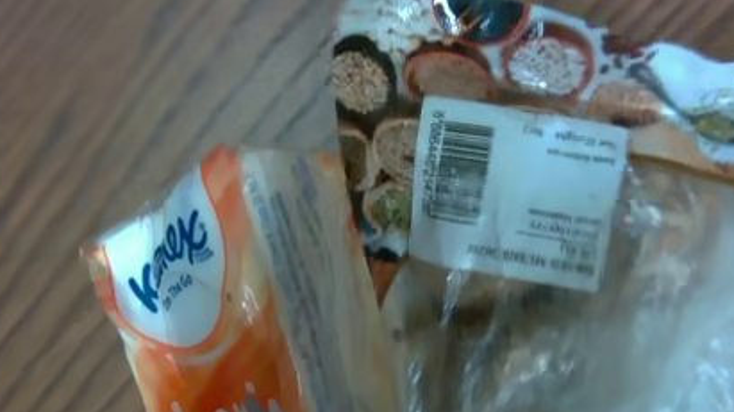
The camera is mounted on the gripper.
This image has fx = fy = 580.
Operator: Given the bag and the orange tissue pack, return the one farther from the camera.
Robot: The bag
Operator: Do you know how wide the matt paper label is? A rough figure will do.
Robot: 5 cm
